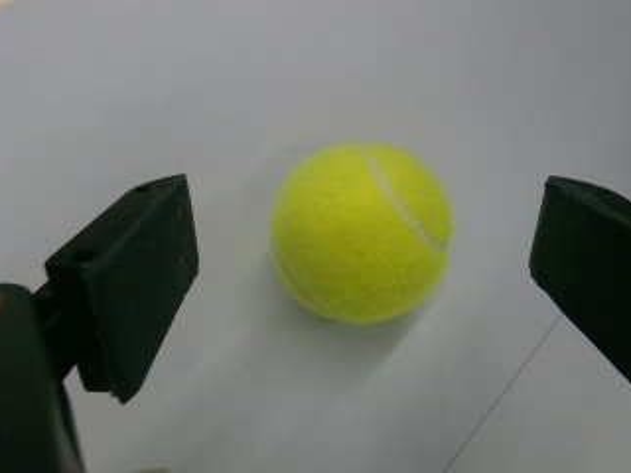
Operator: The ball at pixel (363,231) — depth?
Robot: It's about 132 mm away.
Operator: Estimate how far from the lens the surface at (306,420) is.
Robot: Somewhere near 161 mm.
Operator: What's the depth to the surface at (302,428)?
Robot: 160 mm, roughly.
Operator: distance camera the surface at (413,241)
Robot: Approximately 136 mm.
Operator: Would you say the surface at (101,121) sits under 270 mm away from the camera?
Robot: yes
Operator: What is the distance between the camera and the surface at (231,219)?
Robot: Roughly 191 mm.
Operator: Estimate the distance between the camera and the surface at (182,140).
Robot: That's 205 mm.
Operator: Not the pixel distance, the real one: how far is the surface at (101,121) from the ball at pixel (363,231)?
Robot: It's about 144 mm.
